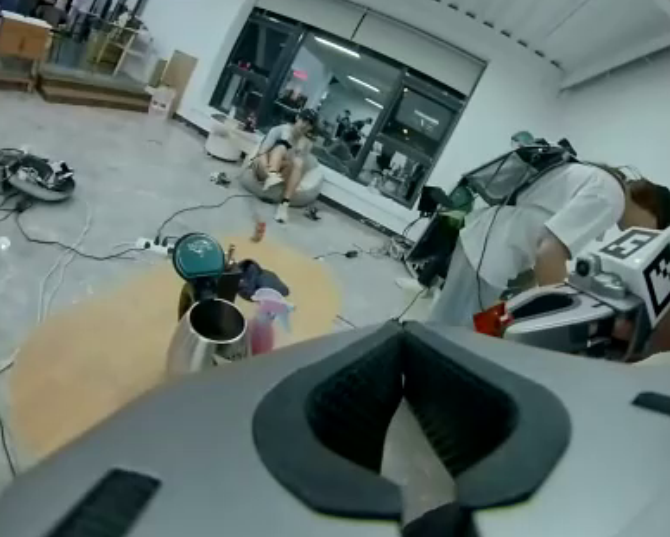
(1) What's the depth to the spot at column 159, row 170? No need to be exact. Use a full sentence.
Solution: From the viewpoint of this photo, the spot at column 159, row 170 is 216cm away.
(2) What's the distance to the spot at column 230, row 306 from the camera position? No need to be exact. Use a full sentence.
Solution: The spot at column 230, row 306 appears at a camera distance of 48cm.
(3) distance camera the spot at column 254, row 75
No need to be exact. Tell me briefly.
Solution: The spot at column 254, row 75 sits 325cm from the camera.
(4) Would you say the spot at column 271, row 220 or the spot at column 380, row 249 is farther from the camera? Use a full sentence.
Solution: Of the spot at column 271, row 220 and the spot at column 380, row 249, the one farther from the camera is the spot at column 380, row 249.
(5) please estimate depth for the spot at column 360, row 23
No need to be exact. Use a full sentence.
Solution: The spot at column 360, row 23 appears at a camera distance of 249cm.
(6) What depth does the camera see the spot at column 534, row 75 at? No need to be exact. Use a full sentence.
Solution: In camera coordinates, the spot at column 534, row 75 has a depth of 196cm.
